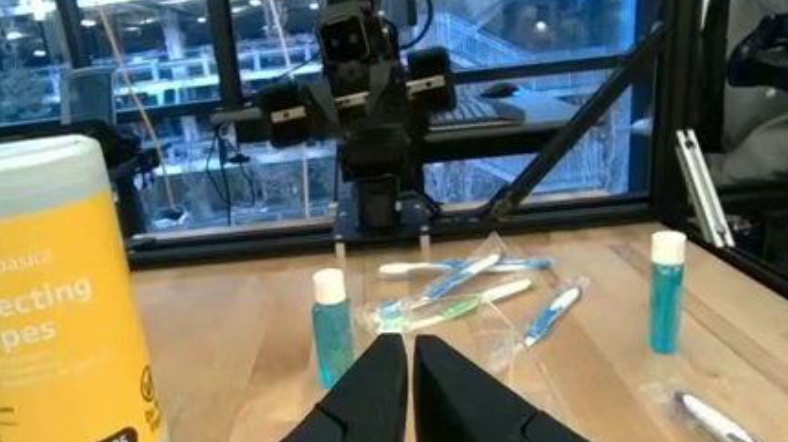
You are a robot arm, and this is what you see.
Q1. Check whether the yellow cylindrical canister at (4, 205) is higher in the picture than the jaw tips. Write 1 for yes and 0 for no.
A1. 1.

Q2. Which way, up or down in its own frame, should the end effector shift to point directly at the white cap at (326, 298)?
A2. For pointing at the white cap at (326, 298), the required vertical shift in the gripper's own frame is down.

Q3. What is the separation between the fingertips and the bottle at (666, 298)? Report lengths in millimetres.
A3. I estimate 410 mm.

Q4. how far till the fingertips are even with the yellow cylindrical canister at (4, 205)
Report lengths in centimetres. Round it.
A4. Estimated 19 cm.

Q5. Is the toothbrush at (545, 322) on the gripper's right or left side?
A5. I'd say right.

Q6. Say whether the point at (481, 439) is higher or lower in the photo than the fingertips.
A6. In the photo, the point at (481, 439) appears lower than the fingertips.

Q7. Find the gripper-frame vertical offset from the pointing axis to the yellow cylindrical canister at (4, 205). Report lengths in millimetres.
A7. Go 21 mm down.

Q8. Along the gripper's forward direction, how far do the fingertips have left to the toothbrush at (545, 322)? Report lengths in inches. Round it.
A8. Approximately 15 in.

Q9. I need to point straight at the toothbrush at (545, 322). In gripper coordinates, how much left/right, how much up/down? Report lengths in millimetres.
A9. It's 160 mm right and 175 mm down in the gripper's frame.

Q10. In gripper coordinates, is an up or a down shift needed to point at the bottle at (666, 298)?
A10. To aim directly at the bottle at (666, 298), the end effector must shift, in its own frame, down.

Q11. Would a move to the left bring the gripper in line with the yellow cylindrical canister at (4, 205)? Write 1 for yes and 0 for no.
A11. 1

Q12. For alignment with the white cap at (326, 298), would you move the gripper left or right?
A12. That's left.

